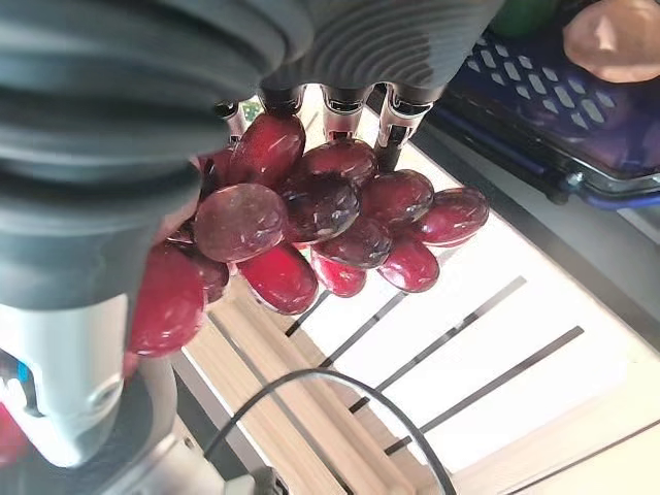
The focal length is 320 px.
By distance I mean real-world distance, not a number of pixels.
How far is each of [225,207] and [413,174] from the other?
0.079 m

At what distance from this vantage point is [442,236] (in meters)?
0.133

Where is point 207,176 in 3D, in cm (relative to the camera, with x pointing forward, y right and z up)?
(11.1, -3.6, 2.9)

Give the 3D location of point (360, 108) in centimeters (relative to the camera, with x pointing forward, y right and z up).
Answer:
(12.6, 1.8, 5.9)

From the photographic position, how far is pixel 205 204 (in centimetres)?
8.9

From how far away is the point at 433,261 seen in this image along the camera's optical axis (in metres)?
0.132

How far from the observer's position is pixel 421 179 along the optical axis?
129 millimetres

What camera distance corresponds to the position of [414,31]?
0.072 meters

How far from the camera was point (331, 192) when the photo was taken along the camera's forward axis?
0.098 meters

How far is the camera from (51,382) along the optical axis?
0.204 ft

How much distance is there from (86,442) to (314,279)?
0.072m

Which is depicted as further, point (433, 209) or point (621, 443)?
point (621, 443)

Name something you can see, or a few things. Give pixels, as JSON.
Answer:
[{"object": "grapes", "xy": [310, 221]}]

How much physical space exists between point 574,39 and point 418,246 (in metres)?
0.302

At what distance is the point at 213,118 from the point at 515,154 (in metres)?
0.303

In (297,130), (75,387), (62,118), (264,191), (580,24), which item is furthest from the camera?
(580,24)

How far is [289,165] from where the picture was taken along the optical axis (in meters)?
0.112

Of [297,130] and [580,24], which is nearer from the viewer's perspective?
[297,130]
